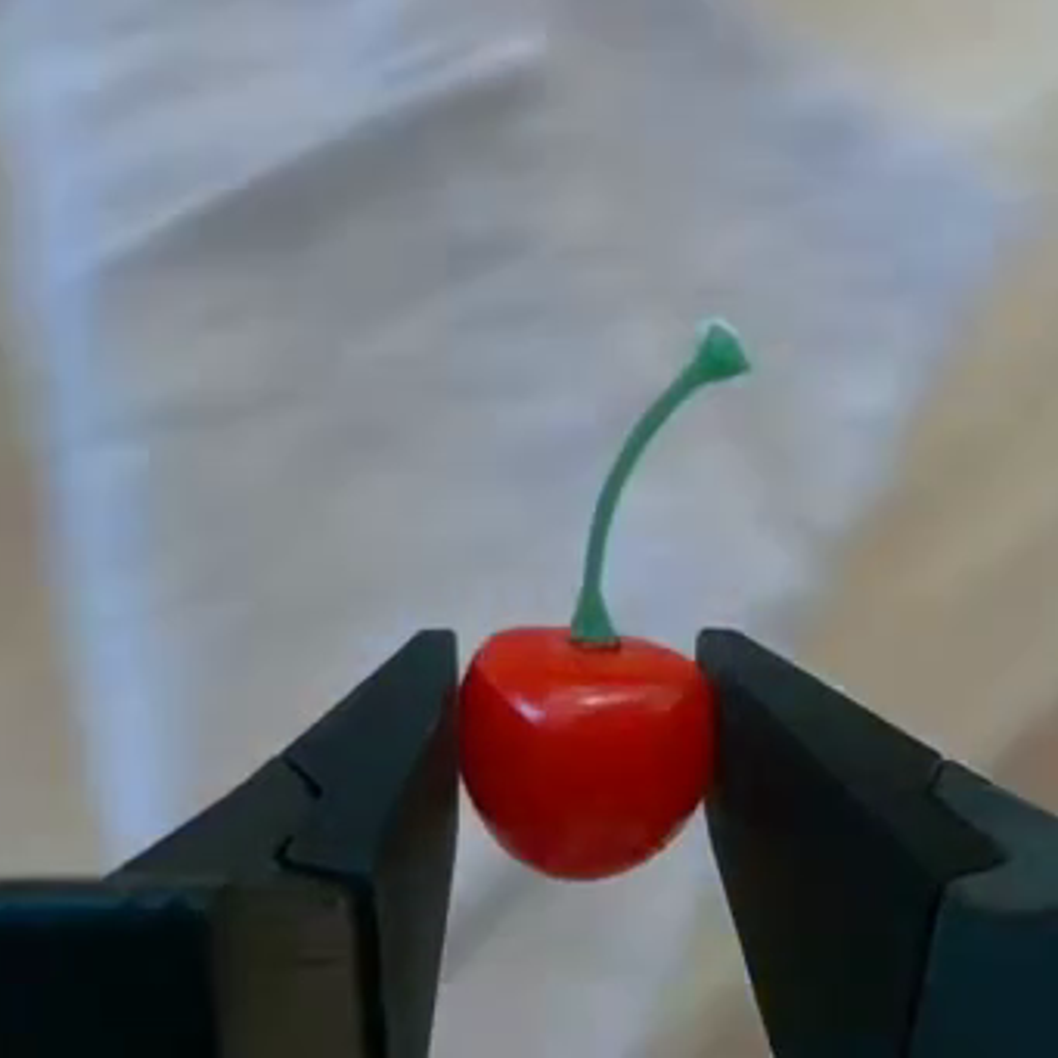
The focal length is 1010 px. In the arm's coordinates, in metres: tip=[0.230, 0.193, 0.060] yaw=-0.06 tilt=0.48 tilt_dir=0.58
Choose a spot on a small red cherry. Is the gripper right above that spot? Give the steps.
Small red cherry: at (581, 755)
Going straight down, the gripper lands at: (409, 598)
Offset right in the picture ≈ -0.010 m, ignoring height (the point only appears right of the landing spot because of the viewpoint)
Offset up in the picture ≈ -0.002 m
Picture right, in the arm's axes = (cos(yaw), sin(yaw)) = (cos(-0.06), sin(-0.06)) = (0.998, -0.060)
Picture up, in the arm's axes = (-sin(yaw), cos(yaw)) = (0.060, 0.998)
Move = offset right · picture right + offset up · picture up = -0.010 · (0.998, -0.060) + (-0.002) · (0.060, 0.998) = (-0.010, -0.001) m
Goal = tip + move = (0.230, 0.193) + (-0.010, -0.001) = (0.220, 0.192) m
Distance to move = √((-0.010)² + (-0.001)²) = 0.010 m
Lined up (within 0.02 m)? 0.010 < 0.02, so yes
